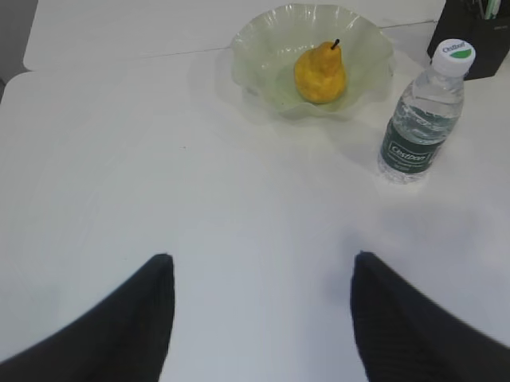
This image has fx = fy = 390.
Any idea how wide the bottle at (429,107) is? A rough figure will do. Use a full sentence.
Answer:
Width-wise, the bottle at (429,107) comes in at 6 cm.
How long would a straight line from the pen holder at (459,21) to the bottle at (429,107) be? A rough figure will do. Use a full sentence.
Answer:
The Euclidean distance from the pen holder at (459,21) to the bottle at (429,107) measures 22 cm.
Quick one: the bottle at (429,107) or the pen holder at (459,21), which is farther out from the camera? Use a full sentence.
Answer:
Of the pen holder at (459,21) and the bottle at (429,107), the one with the larger depth is the pen holder.
